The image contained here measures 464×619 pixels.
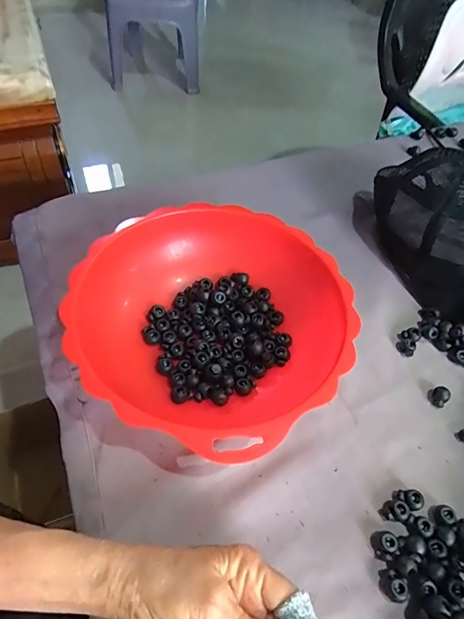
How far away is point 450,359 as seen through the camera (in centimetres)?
42.9

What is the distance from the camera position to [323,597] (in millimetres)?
292

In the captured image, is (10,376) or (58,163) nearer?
(58,163)

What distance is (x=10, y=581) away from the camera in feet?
0.840

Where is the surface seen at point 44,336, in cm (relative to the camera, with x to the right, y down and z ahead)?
(-18.4, 2.7, 40.7)

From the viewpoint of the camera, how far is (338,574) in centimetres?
30.0

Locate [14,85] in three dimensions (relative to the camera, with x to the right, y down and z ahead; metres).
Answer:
(-0.420, -0.433, 0.805)

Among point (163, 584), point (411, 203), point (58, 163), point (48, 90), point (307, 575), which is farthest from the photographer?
point (58, 163)

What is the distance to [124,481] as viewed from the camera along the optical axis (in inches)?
12.91

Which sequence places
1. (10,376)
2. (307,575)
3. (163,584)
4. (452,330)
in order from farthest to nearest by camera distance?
(10,376) > (452,330) > (307,575) > (163,584)

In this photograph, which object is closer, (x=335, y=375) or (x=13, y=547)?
(x=13, y=547)

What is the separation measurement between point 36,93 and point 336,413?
833mm

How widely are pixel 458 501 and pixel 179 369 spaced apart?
0.259 meters

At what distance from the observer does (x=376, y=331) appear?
1.449 ft

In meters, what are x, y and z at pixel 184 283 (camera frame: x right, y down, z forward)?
(-0.049, -0.027, 0.432)

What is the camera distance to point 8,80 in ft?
2.677

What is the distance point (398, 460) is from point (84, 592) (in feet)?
0.847

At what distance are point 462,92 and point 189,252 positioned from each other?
100.8 cm

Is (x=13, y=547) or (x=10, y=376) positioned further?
(x=10, y=376)

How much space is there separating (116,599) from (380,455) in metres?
0.231

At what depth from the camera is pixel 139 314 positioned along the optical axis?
409mm

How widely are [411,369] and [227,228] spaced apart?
0.236 m

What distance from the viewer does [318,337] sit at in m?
0.380
